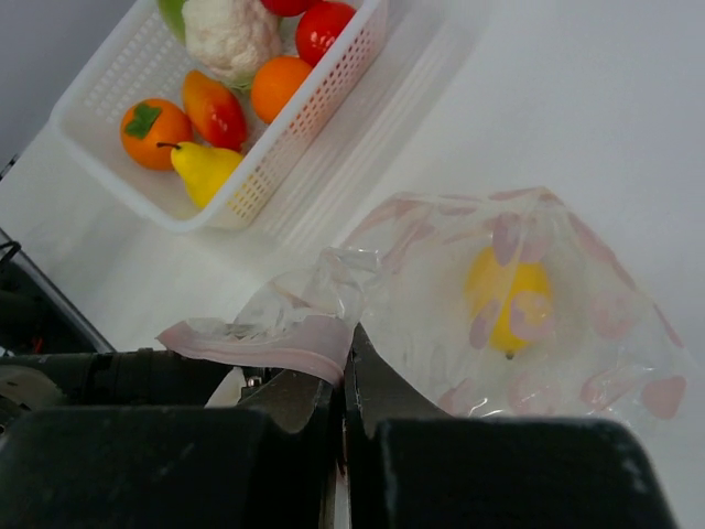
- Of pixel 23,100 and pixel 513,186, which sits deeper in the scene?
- pixel 23,100
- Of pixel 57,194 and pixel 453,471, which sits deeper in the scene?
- pixel 57,194
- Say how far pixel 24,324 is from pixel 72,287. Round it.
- 6 cm
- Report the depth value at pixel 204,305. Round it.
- 46 cm
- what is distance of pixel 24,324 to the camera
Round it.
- 49 cm
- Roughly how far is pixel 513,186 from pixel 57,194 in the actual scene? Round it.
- 57 cm
